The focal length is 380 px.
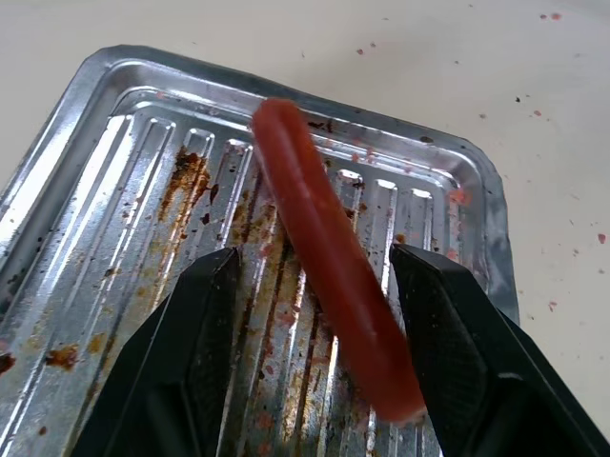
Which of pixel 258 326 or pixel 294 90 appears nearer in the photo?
pixel 258 326

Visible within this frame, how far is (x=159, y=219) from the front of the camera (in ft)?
0.35

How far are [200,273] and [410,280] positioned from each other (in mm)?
53

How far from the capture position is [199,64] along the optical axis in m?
0.12

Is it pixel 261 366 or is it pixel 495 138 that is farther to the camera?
pixel 495 138

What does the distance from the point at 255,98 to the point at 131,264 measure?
6.5 centimetres

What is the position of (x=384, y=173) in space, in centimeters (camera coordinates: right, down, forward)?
(2.9, -1.8, 12.5)

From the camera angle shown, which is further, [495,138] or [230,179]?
[495,138]

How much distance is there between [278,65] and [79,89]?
68 millimetres

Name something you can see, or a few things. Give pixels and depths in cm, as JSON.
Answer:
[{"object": "sausage", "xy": [296, 182], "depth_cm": 10.0}]

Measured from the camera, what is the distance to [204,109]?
0.12 metres

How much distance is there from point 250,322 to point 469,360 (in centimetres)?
5.5

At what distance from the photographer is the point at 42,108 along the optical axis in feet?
0.38

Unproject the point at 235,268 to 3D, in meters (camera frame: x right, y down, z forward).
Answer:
(-0.017, 0.011, 0.104)

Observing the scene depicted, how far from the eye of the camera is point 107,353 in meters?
0.09

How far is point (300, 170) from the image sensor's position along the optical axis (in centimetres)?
10.1

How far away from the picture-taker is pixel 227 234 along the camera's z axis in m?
0.11

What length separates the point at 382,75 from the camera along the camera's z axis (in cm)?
15.1
